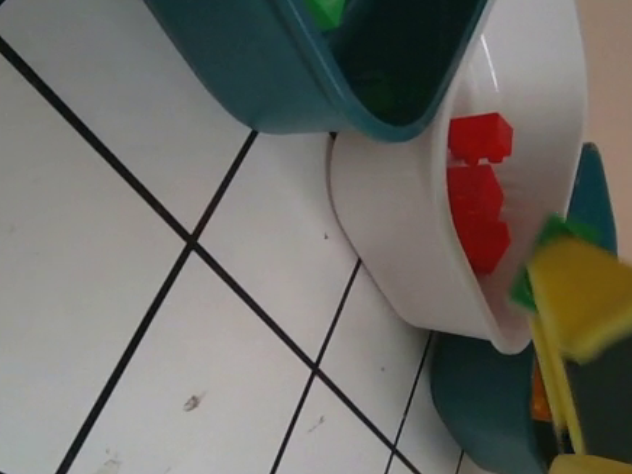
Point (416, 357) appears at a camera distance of 14 inches.
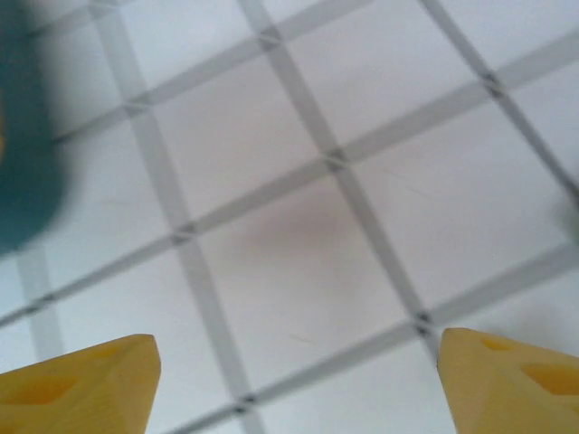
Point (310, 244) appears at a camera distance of 8 inches.
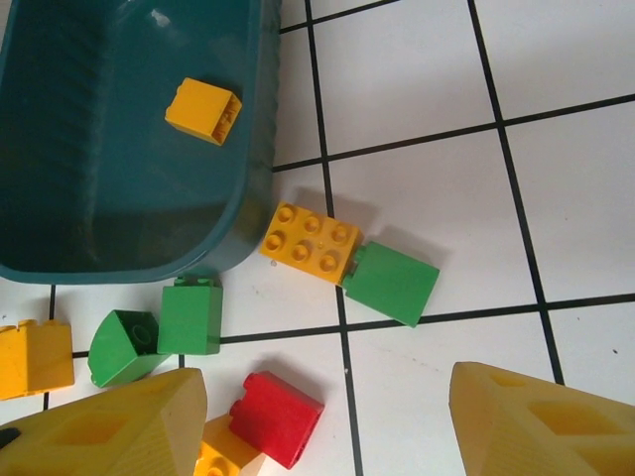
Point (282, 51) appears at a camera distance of 10 inches.
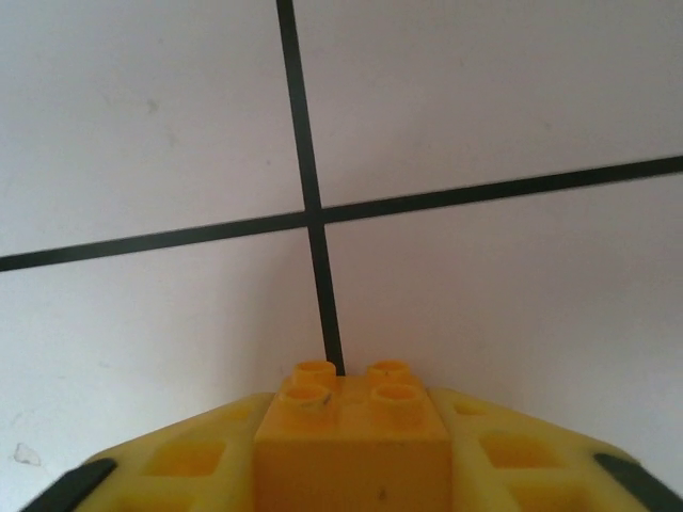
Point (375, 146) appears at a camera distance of 4 inches.
